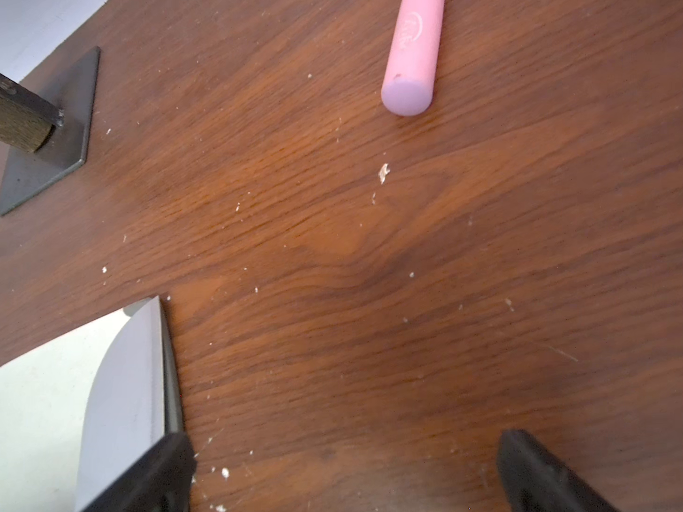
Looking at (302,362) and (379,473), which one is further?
(302,362)

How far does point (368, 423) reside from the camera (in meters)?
0.142

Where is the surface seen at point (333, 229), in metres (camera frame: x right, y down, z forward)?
(-0.004, -0.014, 0.178)

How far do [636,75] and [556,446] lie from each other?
150 mm

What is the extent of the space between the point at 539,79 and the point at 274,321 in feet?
0.583

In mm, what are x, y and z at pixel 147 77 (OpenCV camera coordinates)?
(-189, -162, 304)

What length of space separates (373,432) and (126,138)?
1.025 feet

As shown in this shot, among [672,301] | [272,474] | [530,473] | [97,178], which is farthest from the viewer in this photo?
[97,178]

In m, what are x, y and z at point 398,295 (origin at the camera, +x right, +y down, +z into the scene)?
(0.028, 0.018, 0.154)

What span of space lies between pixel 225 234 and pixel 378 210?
10.4 centimetres

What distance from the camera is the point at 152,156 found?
0.264 meters

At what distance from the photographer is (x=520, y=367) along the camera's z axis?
0.418 feet

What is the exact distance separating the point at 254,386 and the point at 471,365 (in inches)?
4.33

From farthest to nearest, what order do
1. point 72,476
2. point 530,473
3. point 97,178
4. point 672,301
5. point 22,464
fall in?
point 97,178 → point 22,464 → point 72,476 → point 672,301 → point 530,473

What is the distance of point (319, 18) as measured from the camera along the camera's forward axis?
231mm

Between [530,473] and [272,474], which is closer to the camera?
[530,473]

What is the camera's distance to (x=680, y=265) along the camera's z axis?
11.9cm

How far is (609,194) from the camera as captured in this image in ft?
0.438

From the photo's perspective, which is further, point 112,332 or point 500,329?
point 112,332

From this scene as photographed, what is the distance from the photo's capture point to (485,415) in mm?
127

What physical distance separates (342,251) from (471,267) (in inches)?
2.54

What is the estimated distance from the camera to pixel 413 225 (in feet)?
0.527

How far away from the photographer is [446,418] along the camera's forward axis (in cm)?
13.2
